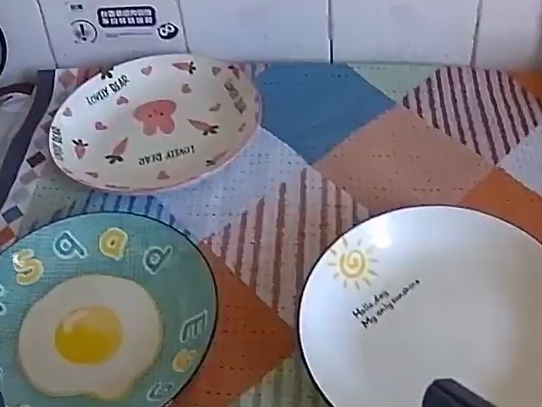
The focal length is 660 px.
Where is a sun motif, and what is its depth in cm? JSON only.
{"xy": [352, 263], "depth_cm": 47.4}
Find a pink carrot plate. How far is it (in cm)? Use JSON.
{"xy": [166, 120], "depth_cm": 63.9}
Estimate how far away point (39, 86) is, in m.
0.698
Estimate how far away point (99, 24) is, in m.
0.674
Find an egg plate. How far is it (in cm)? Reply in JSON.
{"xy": [94, 318], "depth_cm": 49.1}
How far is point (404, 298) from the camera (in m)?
0.459
